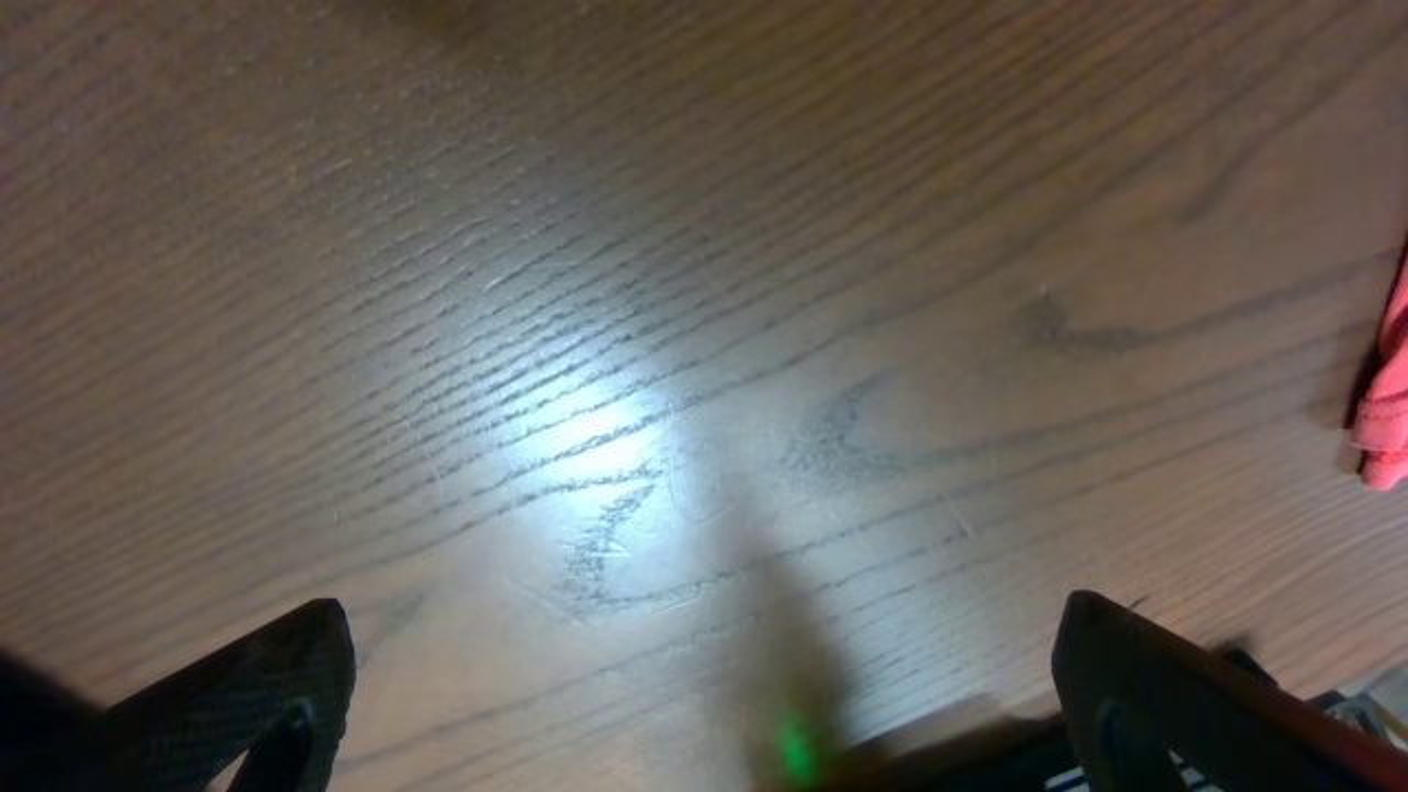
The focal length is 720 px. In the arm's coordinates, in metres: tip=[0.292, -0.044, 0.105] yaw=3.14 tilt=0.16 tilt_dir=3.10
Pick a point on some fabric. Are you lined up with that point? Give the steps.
Fabric: at (1380, 416)
Where the gripper would land: (634, 341)
Offset right in the picture ~ 0.250 m
Offset up in the picture ~ -0.037 m
Picture right, in the arm's axes = (cos(yaw), sin(yaw)) = (cos(3.14), sin(3.14)) = (-1.000, 0.002)
Picture up, in the arm's axes = (-sin(yaw), cos(yaw)) = (-0.002, -1.000)
Move = offset right * picture right + offset up * picture up = 0.250 * (-1.000, 0.002) + (-0.037) * (-0.002, -1.000) = (-0.250, 0.037) m
Target = tip + move = (0.292, -0.044) + (-0.250, 0.037) = (0.042, -0.007) m
Distance to move = sqrt((-0.250)**2 + 0.037**2) = 0.253 m
Lined up (within 0.02 m)? 0.253 >= 0.02, so no
